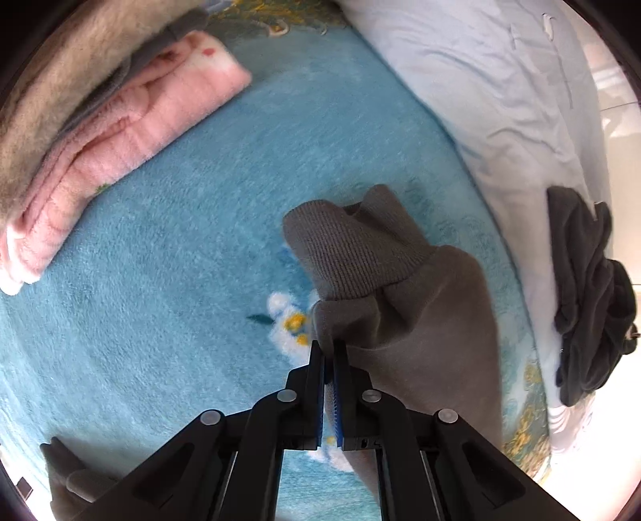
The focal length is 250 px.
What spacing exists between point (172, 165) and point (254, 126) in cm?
5.7

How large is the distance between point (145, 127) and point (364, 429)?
0.190 m

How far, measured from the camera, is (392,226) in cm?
12.5

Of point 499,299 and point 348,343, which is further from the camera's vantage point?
point 499,299

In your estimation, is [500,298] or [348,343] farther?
[500,298]

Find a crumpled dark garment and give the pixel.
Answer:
(585, 297)

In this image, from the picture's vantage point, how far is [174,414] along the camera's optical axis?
11.5 cm

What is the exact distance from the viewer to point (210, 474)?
4.0cm

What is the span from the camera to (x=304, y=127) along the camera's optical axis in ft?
0.467

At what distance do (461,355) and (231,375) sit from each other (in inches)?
5.54

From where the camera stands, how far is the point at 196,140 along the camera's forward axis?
122 mm

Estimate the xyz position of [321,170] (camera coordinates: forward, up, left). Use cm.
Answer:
(14.5, 6.6, 0.0)

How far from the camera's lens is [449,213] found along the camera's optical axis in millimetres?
171

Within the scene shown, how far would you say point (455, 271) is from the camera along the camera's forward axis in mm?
123

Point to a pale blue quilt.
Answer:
(501, 100)

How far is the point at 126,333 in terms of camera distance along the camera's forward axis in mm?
109

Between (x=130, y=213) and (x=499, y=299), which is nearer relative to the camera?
(x=130, y=213)

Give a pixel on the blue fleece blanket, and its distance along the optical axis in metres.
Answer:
(180, 261), 0.121 metres

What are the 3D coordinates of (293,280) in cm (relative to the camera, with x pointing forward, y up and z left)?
(13.9, -0.3, 1.6)

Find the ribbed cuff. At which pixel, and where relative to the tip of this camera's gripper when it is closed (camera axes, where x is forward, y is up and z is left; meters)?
(349, 257), offset (-0.019, 0.043, -0.012)

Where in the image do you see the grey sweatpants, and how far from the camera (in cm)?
[421,313], 11.8 cm

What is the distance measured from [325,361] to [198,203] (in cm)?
10.9
